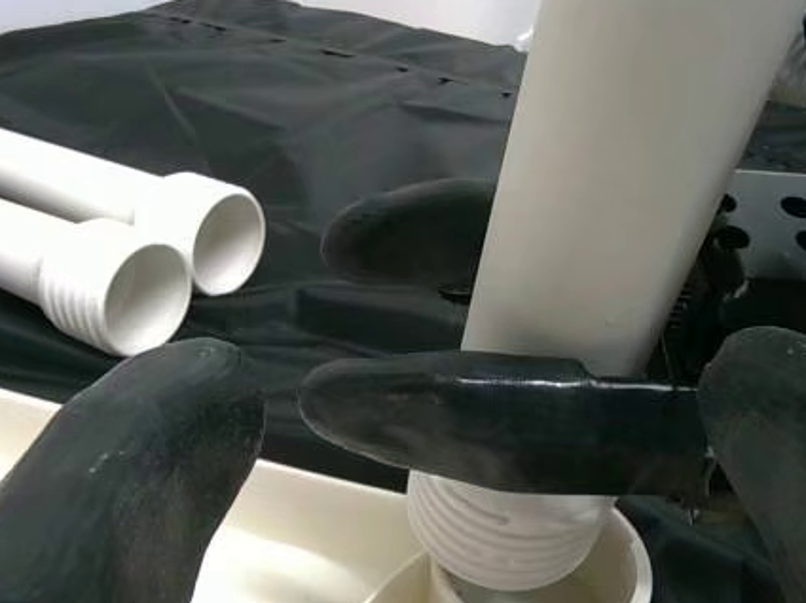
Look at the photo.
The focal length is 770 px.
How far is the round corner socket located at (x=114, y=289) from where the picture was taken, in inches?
About 10.3 inches.
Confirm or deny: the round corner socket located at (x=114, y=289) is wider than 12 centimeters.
Nope.
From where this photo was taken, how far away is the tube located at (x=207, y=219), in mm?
About 297 millimeters.
